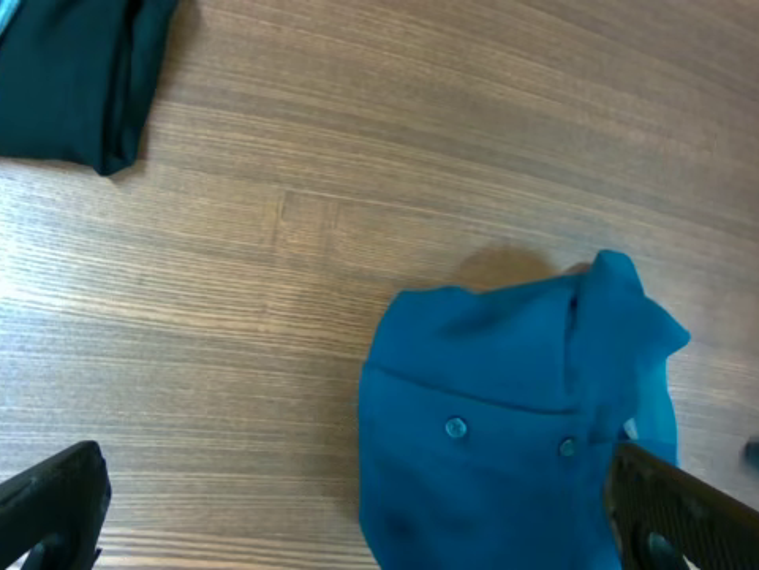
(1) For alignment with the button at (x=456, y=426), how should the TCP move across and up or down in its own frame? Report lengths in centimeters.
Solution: The alignment correction needed for the button at (x=456, y=426) in the gripper's own frame is 5.7 cm to the right and 13.3 cm down.
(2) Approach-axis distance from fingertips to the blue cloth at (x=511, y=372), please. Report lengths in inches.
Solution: 7.3 in along the approach axis.
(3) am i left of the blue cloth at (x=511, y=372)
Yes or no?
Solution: Yes.
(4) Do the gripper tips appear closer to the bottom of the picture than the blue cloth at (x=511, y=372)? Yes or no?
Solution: Yes.
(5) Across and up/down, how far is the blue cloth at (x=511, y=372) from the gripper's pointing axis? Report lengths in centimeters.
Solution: Move 9.2 cm to the right and 11.1 cm down.
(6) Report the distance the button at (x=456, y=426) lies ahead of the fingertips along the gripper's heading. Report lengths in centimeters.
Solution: That'd be 16.2 cm.
